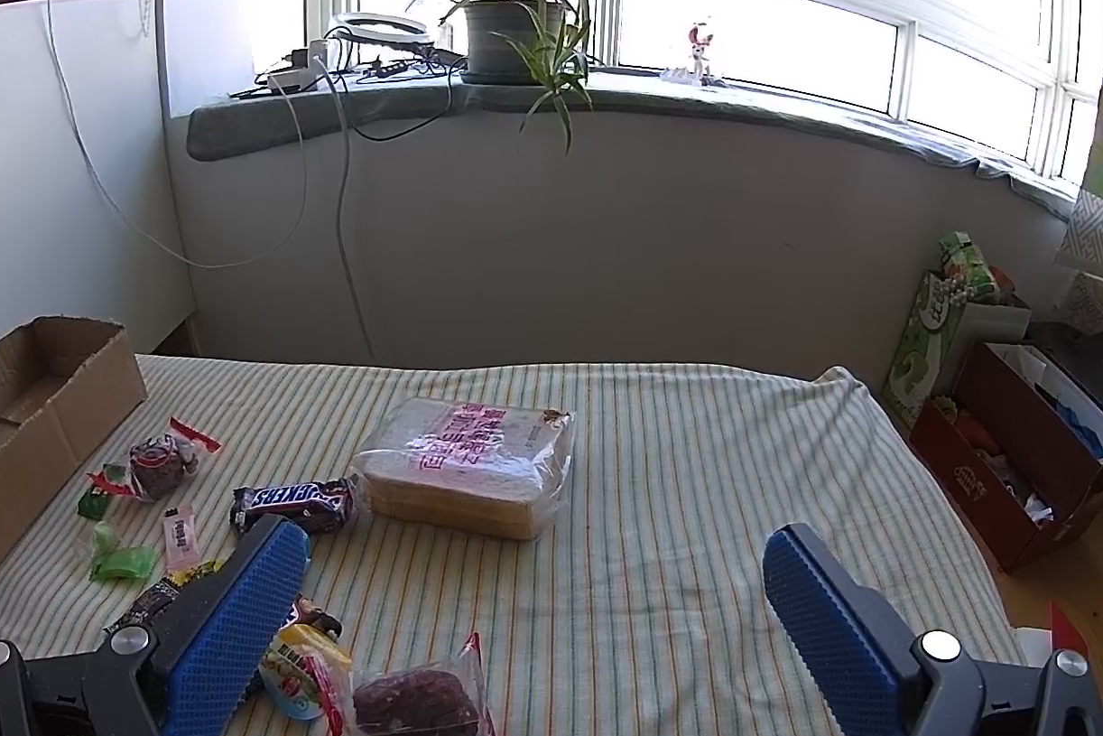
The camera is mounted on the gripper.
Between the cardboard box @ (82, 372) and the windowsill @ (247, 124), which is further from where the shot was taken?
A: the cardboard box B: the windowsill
B: the windowsill
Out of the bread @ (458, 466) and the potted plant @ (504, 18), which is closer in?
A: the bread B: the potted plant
A: the bread
